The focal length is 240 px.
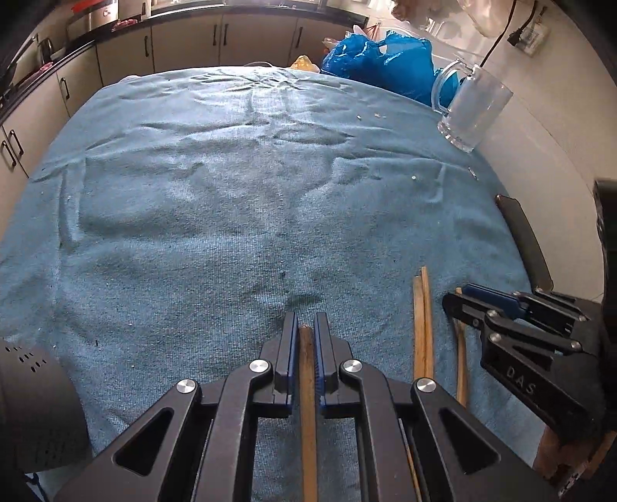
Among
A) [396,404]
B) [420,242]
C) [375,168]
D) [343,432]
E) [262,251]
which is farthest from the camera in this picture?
[375,168]

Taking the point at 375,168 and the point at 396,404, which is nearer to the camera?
the point at 396,404

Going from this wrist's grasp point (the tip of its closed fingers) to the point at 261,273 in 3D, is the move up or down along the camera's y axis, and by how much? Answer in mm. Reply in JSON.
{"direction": "up", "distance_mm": 26}

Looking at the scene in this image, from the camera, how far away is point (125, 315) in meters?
0.104

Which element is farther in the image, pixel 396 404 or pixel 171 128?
pixel 171 128

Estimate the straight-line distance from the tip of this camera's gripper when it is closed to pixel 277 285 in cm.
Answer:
2.6

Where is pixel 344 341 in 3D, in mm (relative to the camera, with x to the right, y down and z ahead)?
(17, 36, 98)

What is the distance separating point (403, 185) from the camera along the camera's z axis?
20.6 centimetres

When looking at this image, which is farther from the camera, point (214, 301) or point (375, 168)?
point (375, 168)

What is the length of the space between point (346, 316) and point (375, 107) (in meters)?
0.303

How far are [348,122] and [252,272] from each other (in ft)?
0.689

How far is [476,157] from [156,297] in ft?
1.578

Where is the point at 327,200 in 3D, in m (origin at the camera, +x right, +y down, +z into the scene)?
(0.015, -0.043, 0.173)

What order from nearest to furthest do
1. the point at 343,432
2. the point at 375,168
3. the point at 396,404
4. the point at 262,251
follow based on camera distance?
the point at 396,404
the point at 343,432
the point at 262,251
the point at 375,168

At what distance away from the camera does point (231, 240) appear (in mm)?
141

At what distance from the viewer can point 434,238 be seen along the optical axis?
0.185 meters

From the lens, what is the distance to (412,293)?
0.155 metres

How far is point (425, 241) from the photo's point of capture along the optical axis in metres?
0.181

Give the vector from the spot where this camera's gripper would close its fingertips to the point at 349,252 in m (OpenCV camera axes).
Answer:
(0.029, -0.039, 0.027)

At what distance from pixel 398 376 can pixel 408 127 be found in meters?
0.315

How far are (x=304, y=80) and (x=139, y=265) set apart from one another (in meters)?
0.326

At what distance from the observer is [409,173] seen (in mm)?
218

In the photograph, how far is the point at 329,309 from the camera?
0.136 metres

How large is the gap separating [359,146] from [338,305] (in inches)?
6.52

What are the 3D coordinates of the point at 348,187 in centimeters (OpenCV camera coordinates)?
(3.4, -5.7, 18.5)

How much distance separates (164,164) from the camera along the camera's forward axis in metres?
0.157

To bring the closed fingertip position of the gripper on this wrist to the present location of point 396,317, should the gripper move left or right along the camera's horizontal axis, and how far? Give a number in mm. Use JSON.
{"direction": "right", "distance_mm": 59}
